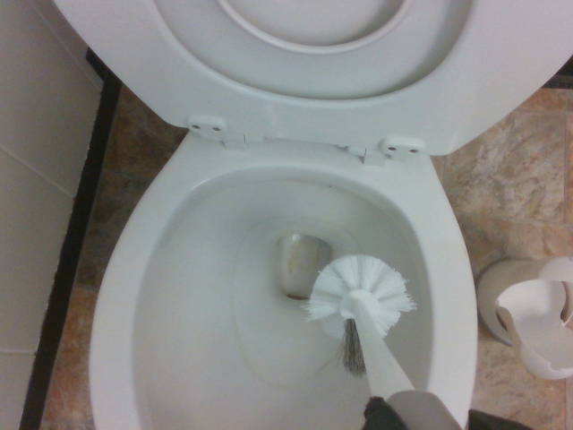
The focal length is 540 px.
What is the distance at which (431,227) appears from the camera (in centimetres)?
52.1

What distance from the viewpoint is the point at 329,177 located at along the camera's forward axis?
0.553 metres

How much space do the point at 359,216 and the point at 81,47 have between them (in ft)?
1.553

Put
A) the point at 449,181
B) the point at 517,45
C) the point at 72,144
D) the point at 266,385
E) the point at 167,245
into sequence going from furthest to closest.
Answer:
1. the point at 449,181
2. the point at 72,144
3. the point at 266,385
4. the point at 167,245
5. the point at 517,45

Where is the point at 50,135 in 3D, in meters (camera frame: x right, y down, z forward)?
(-0.321, -0.099, 0.741)

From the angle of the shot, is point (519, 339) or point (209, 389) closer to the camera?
point (209, 389)

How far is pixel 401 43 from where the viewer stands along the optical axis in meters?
0.393

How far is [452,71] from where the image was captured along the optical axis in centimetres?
39.4

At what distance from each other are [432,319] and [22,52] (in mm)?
558

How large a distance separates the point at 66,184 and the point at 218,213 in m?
0.300

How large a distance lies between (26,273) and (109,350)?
304 millimetres

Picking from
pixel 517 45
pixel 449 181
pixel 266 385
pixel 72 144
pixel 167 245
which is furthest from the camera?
pixel 449 181

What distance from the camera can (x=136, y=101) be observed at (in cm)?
94.4

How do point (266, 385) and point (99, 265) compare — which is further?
point (99, 265)

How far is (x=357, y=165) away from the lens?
1.782ft

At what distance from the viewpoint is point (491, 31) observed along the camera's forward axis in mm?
355

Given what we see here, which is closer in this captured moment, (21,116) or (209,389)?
(209,389)

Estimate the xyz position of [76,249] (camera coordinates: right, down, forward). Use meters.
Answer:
(-0.329, 0.063, 0.853)

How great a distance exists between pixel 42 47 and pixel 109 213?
293 millimetres

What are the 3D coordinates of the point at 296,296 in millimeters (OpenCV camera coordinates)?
(13, 125, 770)

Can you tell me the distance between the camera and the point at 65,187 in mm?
798

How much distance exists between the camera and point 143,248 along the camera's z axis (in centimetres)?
52.5

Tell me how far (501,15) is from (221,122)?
25.1 centimetres
